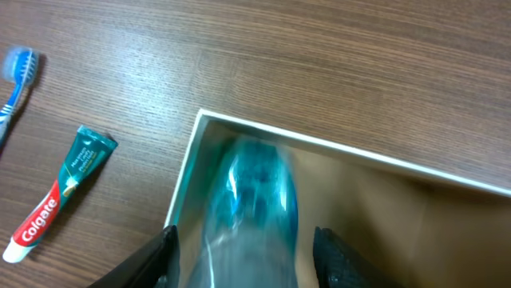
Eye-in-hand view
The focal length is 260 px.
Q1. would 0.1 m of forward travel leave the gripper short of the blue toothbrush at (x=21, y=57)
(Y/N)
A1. Y

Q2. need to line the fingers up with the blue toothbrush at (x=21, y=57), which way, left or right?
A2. Left for the blue toothbrush at (x=21, y=57).

